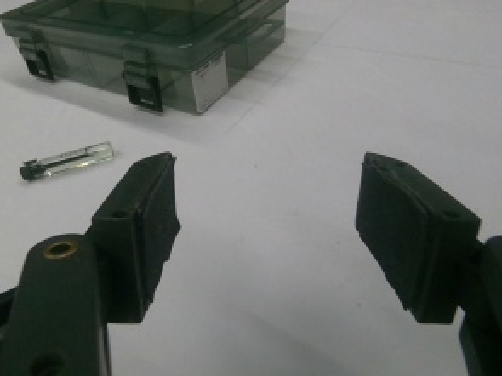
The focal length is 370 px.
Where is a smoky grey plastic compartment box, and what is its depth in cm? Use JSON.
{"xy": [154, 36], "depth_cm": 22.6}
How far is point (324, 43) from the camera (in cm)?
30.3
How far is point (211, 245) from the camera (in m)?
0.164
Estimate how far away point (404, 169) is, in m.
0.091
